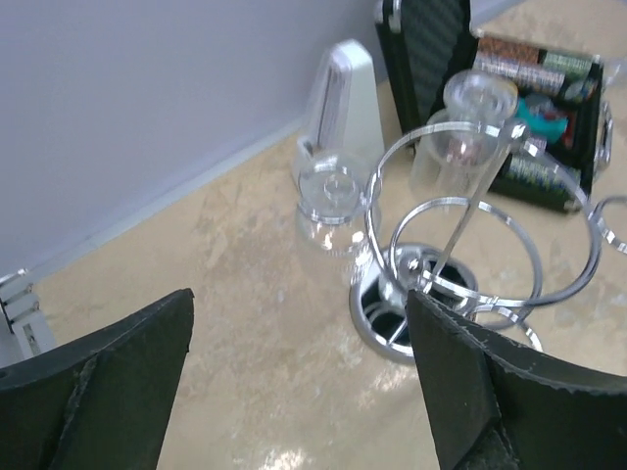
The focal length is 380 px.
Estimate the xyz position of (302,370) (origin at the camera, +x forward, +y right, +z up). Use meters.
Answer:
(0.426, -0.020, -0.148)

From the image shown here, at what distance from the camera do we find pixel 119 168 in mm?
485

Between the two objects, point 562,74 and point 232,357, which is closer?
point 232,357

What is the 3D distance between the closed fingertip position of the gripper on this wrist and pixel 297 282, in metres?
0.328

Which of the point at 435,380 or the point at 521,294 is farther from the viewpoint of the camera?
the point at 521,294

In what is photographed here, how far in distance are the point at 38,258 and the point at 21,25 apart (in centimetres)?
29.7

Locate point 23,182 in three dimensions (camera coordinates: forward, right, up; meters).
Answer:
(0.422, -0.332, 0.062)

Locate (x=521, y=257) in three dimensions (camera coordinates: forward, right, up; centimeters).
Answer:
(48.4, 25.8, -2.4)

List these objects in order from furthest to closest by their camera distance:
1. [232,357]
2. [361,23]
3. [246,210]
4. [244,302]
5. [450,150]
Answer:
[361,23] → [246,210] → [244,302] → [232,357] → [450,150]

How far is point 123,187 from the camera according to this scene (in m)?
0.510

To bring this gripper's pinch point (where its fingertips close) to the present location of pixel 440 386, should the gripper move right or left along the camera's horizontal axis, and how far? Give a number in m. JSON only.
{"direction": "right", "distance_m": 0.044}

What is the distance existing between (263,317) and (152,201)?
9.51 inches

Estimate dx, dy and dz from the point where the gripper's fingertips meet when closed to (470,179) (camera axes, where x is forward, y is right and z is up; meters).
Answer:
(0.191, 0.143, 0.076)

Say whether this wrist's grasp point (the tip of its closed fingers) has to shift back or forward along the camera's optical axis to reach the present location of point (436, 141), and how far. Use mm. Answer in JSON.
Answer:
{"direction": "forward", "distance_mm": 174}

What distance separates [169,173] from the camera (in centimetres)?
54.2

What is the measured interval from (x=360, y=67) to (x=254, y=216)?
24.2 centimetres

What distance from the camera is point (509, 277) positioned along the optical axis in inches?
18.56

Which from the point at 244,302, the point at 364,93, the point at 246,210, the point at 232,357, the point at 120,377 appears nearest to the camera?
the point at 120,377

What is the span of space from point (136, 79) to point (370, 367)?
0.414 metres

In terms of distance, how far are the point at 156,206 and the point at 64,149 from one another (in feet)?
0.445

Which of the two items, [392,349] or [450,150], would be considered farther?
[392,349]

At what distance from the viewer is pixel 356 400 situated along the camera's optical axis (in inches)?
16.15

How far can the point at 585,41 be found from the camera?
673 mm

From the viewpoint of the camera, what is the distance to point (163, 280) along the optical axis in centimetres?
48.0

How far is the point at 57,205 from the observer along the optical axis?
0.468m

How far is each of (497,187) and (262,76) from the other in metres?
0.353

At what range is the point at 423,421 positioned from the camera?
15.71 inches
